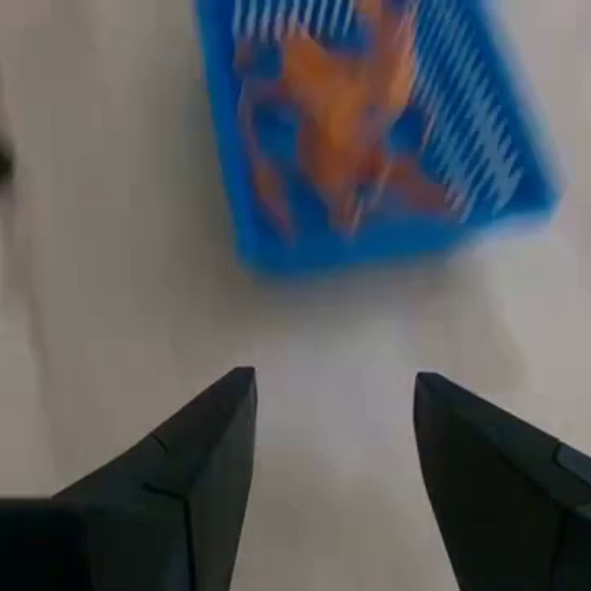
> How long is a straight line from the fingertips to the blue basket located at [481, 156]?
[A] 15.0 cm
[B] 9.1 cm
[A]
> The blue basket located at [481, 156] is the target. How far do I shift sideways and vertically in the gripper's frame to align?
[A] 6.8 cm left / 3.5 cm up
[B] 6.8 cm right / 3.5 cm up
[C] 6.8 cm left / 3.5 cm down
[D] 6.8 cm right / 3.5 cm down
[B]
